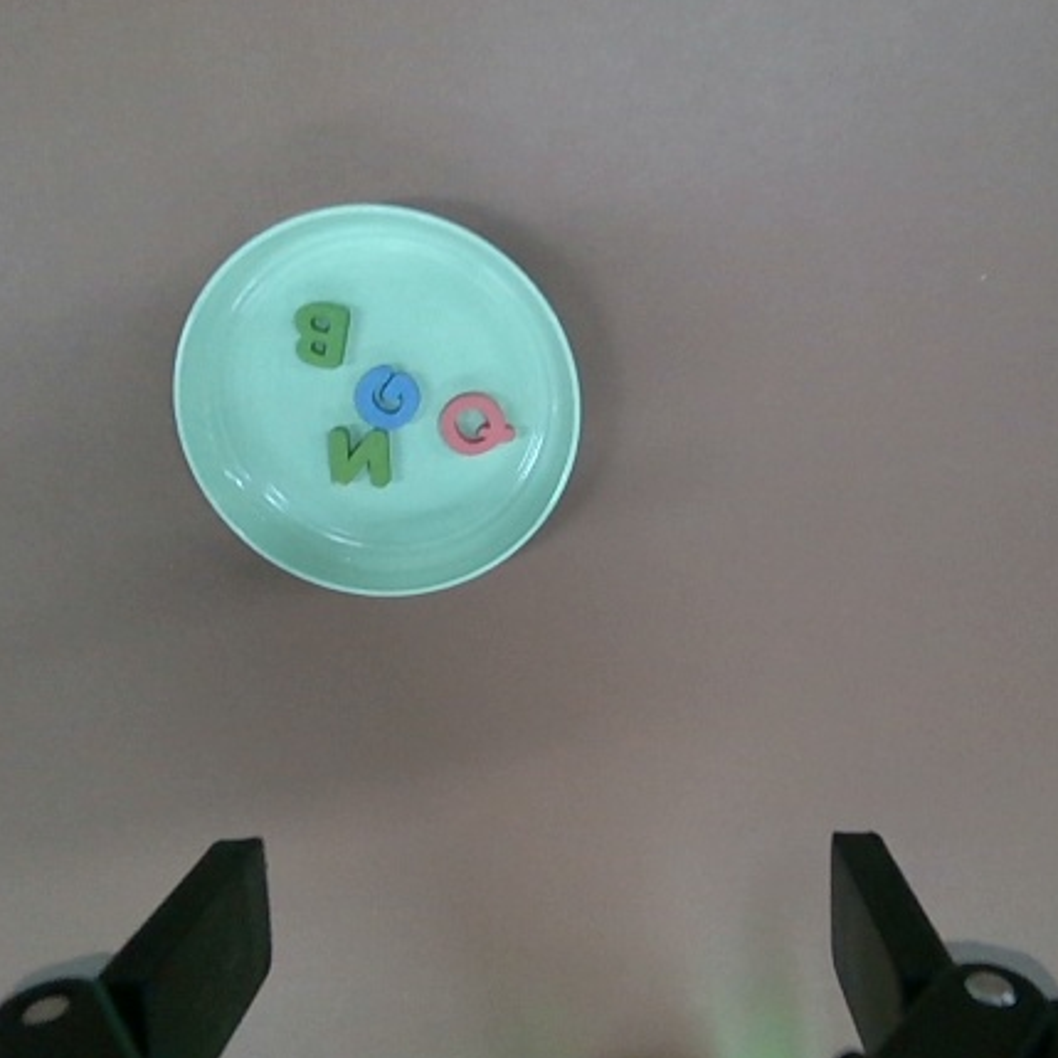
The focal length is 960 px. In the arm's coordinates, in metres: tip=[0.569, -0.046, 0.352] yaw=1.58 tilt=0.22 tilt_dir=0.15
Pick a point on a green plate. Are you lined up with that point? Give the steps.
Green plate: at (250, 462)
Going straight down, the gripper lands at: (561, 402)
Error right in the picture ≈ -0.161 m
Error up in the picture ≈ -0.029 m
Picture right, in the arm's axes = (cos(yaw), sin(yaw)) = (cos(1.58), sin(1.58)) = (-0.009, 1.000)
Picture up, in the arm's axes = (-sin(yaw), cos(yaw)) = (-1.000, -0.009)
Move = error right × picture right + error up × picture up = -0.161 × (-0.009, 1.000) + (-0.029) × (-1.000, -0.009) = (0.030, -0.161) m
New position = tip + move = (0.569, -0.046) + (0.030, -0.161) = (0.599, -0.207) m
Distance to move = √(0.030² + (-0.161)²) = 0.164 m
Lined up (within 0.02 m)? 0.164 ≥ 0.02, so no
